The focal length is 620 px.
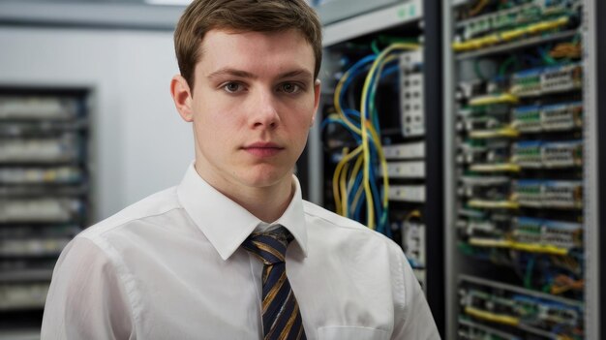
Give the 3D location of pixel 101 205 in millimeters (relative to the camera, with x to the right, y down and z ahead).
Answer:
(-1488, 264, 4594)

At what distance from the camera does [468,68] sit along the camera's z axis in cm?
259

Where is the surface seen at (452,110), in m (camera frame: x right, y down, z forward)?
(0.57, -0.22, 2.37)

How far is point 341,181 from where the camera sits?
8.74 feet

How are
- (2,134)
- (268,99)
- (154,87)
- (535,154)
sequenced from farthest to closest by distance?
(154,87) → (2,134) → (535,154) → (268,99)

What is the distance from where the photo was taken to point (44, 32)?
4.63m

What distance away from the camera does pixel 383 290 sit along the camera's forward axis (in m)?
1.22

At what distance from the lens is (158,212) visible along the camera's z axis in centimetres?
110

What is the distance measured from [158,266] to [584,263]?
5.45 ft

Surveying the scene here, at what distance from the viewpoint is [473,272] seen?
2.55m

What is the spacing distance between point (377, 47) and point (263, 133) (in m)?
1.64

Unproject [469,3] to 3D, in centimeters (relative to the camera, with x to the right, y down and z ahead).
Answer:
(65, -65, 245)

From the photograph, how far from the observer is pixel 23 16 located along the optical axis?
173 inches

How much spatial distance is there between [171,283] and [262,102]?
0.33m

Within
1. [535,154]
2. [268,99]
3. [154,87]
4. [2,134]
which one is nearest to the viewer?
[268,99]

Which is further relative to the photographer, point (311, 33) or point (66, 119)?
point (66, 119)

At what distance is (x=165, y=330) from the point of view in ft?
3.29

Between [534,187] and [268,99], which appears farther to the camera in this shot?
[534,187]

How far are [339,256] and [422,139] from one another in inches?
57.1

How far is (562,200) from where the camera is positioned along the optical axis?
2.14 meters

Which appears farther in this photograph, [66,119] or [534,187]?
[66,119]

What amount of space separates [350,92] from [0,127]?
290 centimetres

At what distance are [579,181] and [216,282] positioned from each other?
1.50 m
